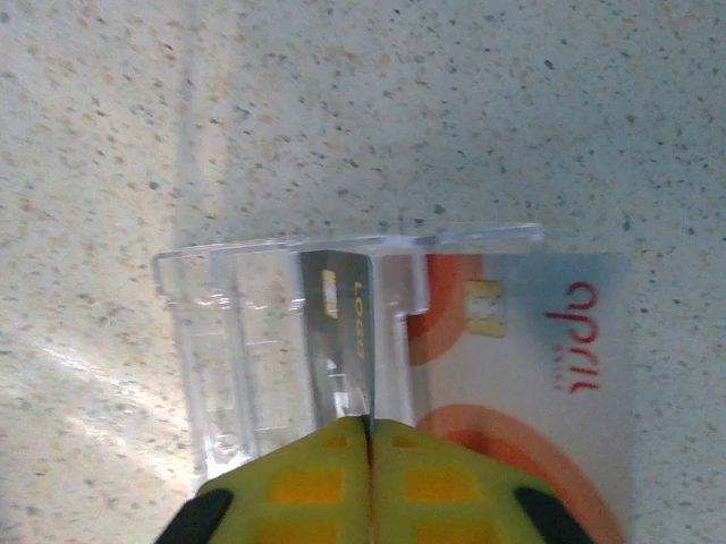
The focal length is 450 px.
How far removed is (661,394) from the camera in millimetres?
190

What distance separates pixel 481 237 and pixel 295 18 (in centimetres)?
10.9

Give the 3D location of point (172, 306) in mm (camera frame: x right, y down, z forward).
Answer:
(-76, 12, 175)

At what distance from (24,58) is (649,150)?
0.790 feet

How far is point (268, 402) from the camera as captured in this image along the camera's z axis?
181mm

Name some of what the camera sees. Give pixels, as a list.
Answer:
- clear plastic tray [221, 374]
- dark card [338, 323]

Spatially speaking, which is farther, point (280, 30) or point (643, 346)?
point (643, 346)

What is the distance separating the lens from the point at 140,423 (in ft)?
0.590

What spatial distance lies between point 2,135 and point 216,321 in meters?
0.104

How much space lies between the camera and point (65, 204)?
16.8 centimetres

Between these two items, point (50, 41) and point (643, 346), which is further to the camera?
point (643, 346)

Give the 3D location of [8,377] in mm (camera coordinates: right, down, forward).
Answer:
(-142, 40, 175)

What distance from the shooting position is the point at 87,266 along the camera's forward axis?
0.561ft

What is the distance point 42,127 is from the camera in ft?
0.537

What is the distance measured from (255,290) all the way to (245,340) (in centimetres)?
2.1

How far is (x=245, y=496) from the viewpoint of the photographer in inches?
2.46

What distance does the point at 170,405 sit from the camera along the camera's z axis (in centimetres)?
18.0
